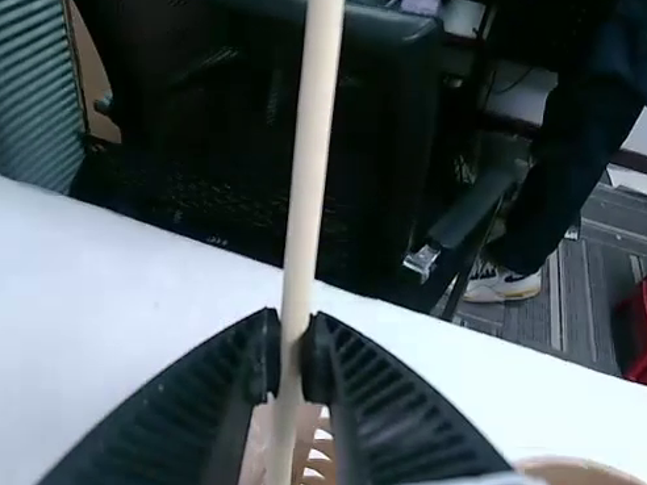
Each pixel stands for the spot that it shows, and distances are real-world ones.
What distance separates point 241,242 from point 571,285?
119.3 cm

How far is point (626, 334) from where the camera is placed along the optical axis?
155.6cm

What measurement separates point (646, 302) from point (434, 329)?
1.22 m

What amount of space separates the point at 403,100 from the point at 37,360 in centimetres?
35.8

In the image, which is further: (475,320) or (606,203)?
(606,203)

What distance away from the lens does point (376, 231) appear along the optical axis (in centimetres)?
66.1

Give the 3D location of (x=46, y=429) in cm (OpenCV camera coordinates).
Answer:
(-16.9, 11.4, 36.4)

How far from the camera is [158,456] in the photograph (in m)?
0.09

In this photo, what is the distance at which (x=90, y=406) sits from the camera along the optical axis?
38.0 cm

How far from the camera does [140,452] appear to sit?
0.289ft

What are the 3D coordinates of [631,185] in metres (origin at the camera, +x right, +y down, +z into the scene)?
(1.045, -0.193, 2.063)

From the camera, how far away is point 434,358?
0.42 metres

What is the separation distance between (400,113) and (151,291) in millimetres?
268

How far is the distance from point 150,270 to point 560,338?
1.29 m

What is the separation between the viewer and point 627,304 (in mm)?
1585

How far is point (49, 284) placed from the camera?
454 millimetres

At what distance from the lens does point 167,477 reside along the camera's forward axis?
0.275ft

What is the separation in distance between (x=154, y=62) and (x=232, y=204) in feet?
0.62

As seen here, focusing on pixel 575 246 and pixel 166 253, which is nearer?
pixel 166 253

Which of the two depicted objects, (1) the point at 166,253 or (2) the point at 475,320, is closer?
(1) the point at 166,253

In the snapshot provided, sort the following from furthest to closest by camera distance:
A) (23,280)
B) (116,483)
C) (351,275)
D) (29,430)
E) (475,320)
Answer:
(475,320), (351,275), (23,280), (29,430), (116,483)

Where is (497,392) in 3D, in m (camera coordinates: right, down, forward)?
(0.116, 0.099, 0.404)

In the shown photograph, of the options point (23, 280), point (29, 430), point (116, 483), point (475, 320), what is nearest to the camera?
point (116, 483)
